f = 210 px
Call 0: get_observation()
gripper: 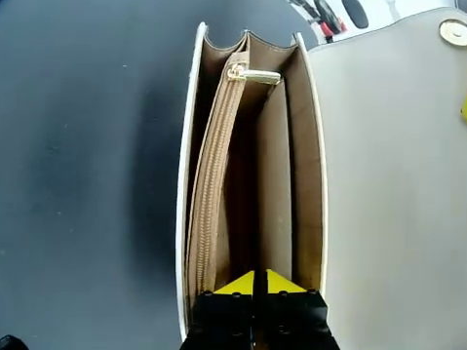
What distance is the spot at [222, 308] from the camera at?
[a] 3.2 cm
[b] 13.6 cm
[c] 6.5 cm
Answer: [c] 6.5 cm
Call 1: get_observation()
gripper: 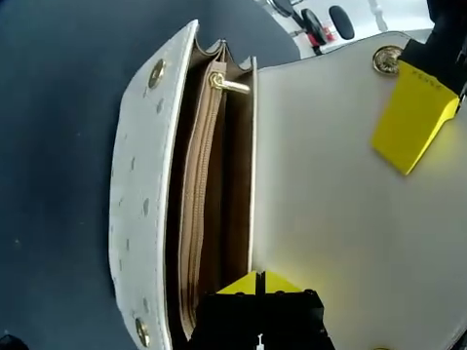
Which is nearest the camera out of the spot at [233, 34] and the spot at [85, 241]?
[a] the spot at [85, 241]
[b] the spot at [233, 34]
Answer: [a] the spot at [85, 241]
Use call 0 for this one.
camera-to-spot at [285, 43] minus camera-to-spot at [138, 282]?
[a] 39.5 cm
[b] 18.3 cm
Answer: [b] 18.3 cm
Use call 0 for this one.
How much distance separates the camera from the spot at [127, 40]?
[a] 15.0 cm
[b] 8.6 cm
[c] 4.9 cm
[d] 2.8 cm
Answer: [a] 15.0 cm
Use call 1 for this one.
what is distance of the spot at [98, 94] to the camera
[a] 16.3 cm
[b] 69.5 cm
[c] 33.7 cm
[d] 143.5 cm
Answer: [a] 16.3 cm
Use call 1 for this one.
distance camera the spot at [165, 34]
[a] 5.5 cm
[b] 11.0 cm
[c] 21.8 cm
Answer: [c] 21.8 cm
